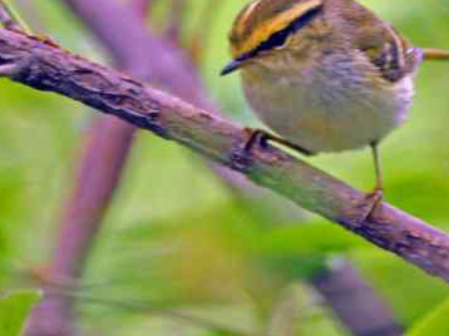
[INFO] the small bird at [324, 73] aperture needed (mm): 42
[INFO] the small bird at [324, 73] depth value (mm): 506
